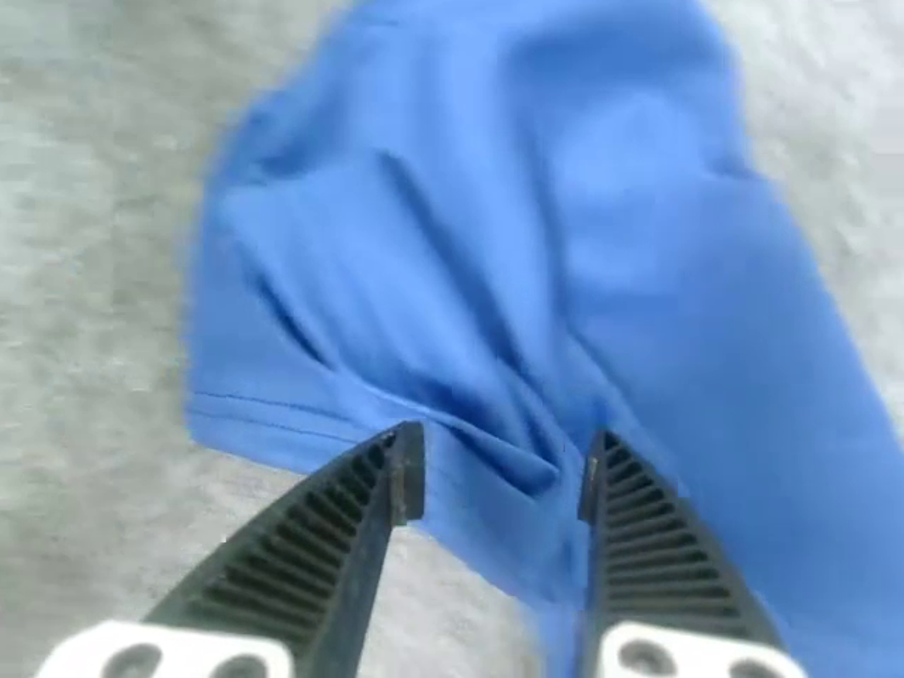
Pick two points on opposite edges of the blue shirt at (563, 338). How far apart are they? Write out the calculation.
True span ≈ 19.1 cm
Opposite edges: (187, 338), (849, 338)
Span in pixels = 849 - 187 = 662 px
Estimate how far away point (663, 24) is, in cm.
15.9
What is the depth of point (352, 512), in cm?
10.6
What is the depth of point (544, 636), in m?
0.206
